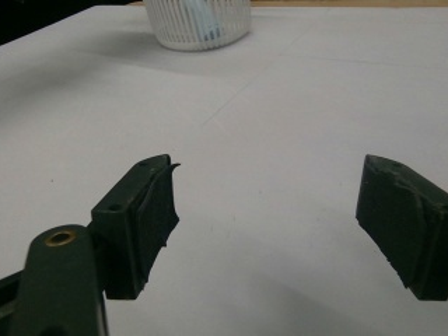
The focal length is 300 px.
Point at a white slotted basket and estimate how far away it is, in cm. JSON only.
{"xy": [195, 24], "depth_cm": 32.5}
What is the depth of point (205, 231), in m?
0.165
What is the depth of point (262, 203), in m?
0.173
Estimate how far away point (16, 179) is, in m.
0.223
